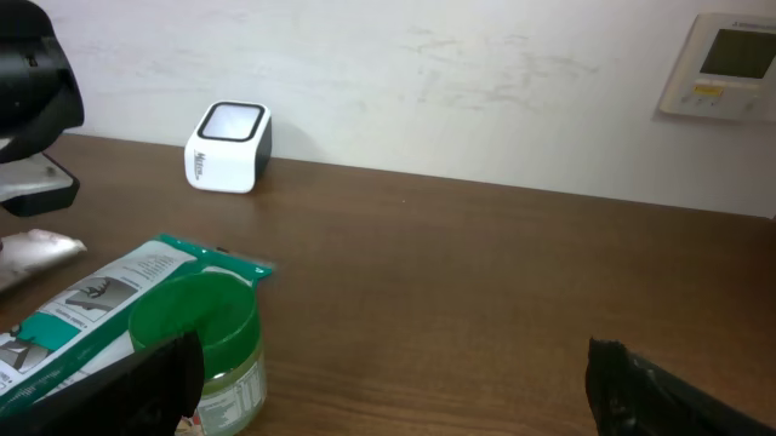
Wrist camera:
Would the pale green plastic packet remain out ahead of the end effector after it moves 8 inches forward? (yes/no)

no

The pale green plastic packet sideways from the fingers: how far? I need it in inches.

left by 9 inches

